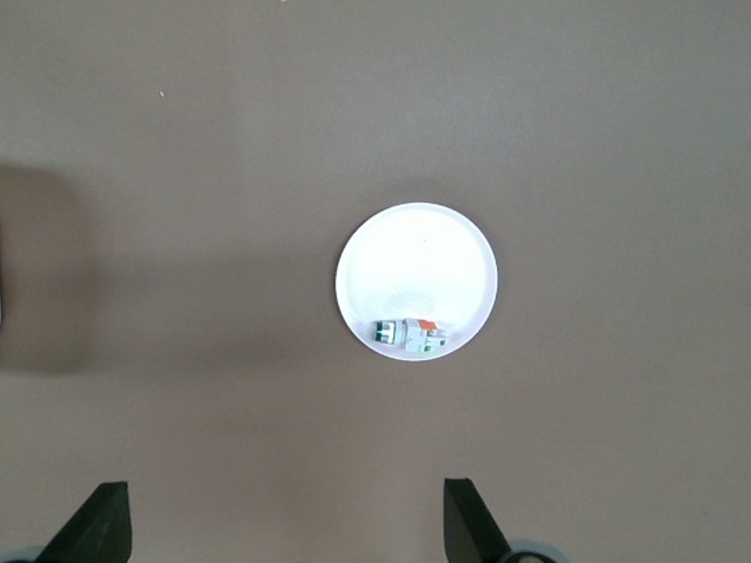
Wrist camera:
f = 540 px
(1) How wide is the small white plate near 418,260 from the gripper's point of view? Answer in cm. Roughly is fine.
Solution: 18 cm.
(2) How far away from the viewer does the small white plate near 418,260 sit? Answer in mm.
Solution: 621 mm.
